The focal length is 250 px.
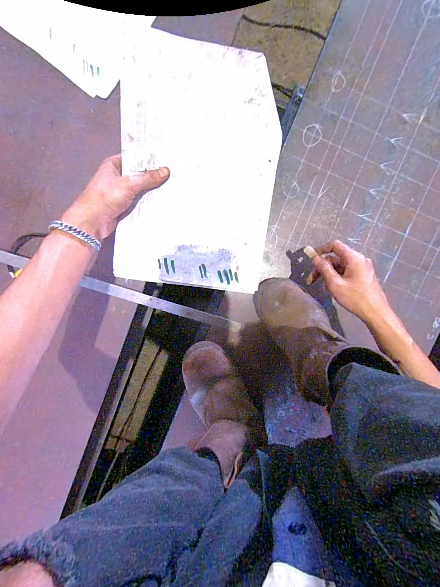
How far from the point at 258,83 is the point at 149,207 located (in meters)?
0.21

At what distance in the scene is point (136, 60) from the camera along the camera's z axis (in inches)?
11.51

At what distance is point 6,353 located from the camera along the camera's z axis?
8.87 inches

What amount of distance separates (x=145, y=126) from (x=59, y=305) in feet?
0.81

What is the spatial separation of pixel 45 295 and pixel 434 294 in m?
0.68

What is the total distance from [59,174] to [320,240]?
1.684 feet

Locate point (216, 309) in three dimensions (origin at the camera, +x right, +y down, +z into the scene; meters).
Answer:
(-0.008, 0.033, 0.505)

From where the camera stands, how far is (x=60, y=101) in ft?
1.49

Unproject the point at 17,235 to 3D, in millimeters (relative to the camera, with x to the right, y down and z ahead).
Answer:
(-381, -109, 469)

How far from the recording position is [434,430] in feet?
0.54

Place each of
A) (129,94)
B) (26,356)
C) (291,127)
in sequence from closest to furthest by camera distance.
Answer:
(26,356)
(129,94)
(291,127)

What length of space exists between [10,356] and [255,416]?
35.9 cm

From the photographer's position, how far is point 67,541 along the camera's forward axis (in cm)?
16.1

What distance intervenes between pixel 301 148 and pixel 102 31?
1.344 ft

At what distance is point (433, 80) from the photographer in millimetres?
477

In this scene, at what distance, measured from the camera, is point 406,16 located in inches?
18.34

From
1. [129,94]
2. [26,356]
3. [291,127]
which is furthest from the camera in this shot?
[291,127]

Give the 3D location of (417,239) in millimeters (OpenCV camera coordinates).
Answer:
(398, -109, 504)

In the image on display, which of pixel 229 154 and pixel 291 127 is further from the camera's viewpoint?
pixel 291 127

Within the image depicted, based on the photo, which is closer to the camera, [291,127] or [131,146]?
[131,146]

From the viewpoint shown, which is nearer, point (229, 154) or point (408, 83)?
point (229, 154)

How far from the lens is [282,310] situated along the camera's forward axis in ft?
1.47

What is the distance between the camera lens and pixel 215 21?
1.501 ft
